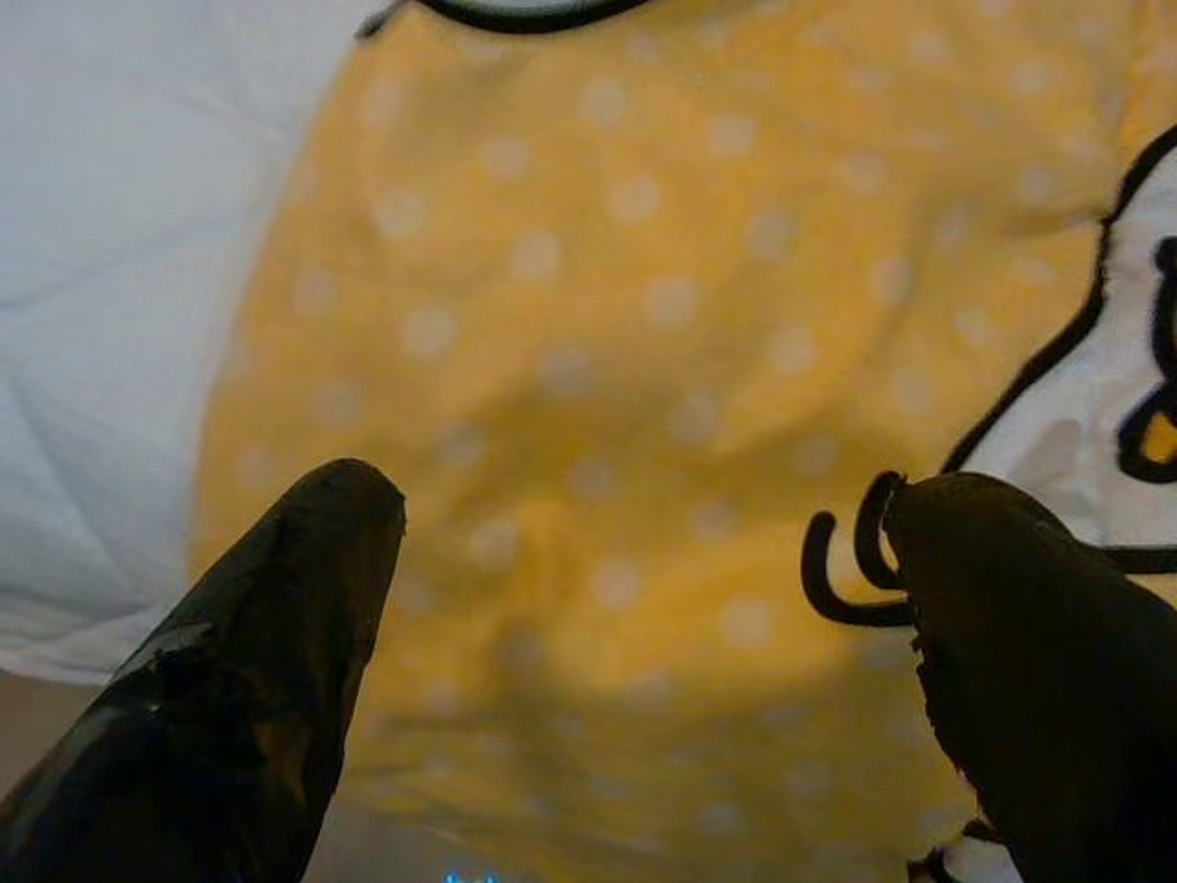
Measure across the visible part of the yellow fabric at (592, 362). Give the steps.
Physical size ≈ 16.9 cm
Edge pixels: (258, 263), (938, 465)
Apparent size = √((938 - 258)² + (465 - 263)²) = 709 px
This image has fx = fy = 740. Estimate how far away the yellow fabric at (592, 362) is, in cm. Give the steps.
Distance = focal length × physical size / apparent size = 740 × 16.9 / 709 = 17.6 cm
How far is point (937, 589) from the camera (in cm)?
9.1
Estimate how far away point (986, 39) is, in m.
0.197
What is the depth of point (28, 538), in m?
0.212
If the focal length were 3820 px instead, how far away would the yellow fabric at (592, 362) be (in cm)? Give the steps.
Distance = focal length × physical size / apparent size = 3820 × 16.9 / 709 = 91.1 cm
